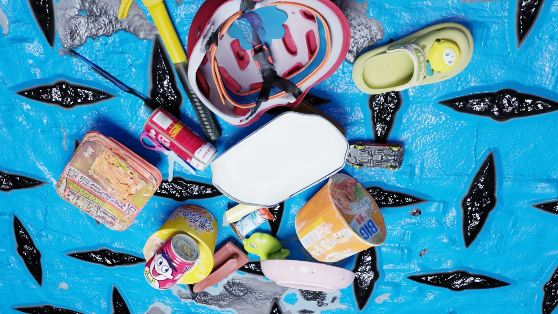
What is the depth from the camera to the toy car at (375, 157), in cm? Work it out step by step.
Opposite edges: (347, 155), (403, 157)
Actual size across the view ≈ 10.3 cm
Apparent size = √((403 − 347)² + (157 − 155)²) = 56 px
Focal length ≈ 400 px
Distance from the camera = focal length × actual size ÷ apparent size = 400 × 10.3 ÷ 56 = 73.6 cm
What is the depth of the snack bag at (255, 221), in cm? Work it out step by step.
Opposite edges: (235, 232), (269, 211)
Actual size across the view ≈ 8.5 cm
Apparent size = √((269 − 235)² + (232 − 211)²) = 40 px
Distance from the camera = focal length × actual size ÷ apparent size = 400 × 8.5 ÷ 40 = 85.0 cm
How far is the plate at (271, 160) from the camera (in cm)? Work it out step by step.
Opposite edges: (222, 193), (336, 127)
Actual size across the view ≈ 23.7 cm
Apparent size = √((336 − 222)² + (193 − 127)²) = 132 px
Distance from the camera = focal length × actual size ÷ apparent size = 400 × 23.7 ÷ 132 = 71.8 cm
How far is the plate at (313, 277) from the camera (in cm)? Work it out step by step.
Opposite edges: (261, 269), (353, 280)
Actual size across the view ≈ 18.7 cm
Apparent size = √((353 − 261)² + (280 − 269)²) = 93 px
Distance from the camera = focal length × actual size ÷ apparent size = 400 × 18.7 ÷ 93 = 80.4 cm
